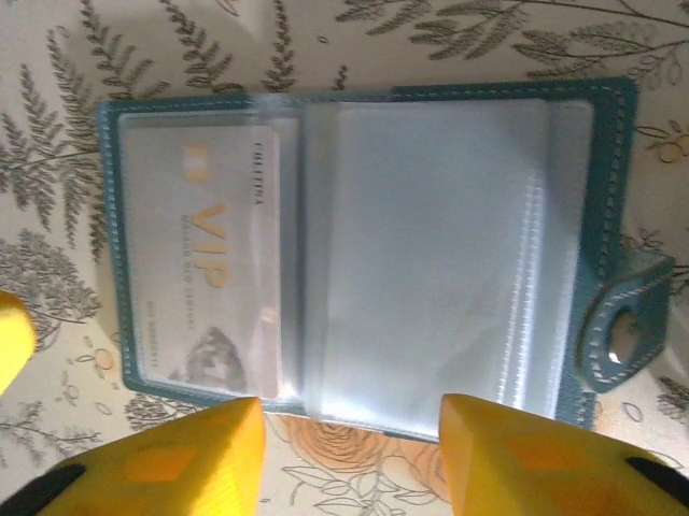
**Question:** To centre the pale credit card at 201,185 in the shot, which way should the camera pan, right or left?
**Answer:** left

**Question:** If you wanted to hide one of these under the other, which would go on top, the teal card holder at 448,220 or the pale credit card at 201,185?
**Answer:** the teal card holder

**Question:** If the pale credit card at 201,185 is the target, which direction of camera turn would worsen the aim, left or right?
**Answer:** right

